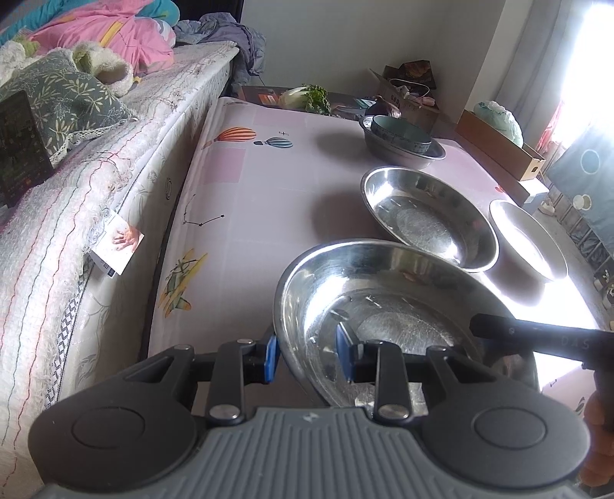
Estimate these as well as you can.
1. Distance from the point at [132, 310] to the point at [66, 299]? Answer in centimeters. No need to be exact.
19 centimeters
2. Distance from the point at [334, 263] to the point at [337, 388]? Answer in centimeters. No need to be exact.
8 centimeters
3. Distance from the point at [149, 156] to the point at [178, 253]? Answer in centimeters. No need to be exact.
21 centimeters
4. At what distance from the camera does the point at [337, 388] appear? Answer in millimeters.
152 millimeters
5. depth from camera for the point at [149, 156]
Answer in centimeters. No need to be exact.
37 centimeters
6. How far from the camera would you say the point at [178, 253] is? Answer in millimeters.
271 millimeters
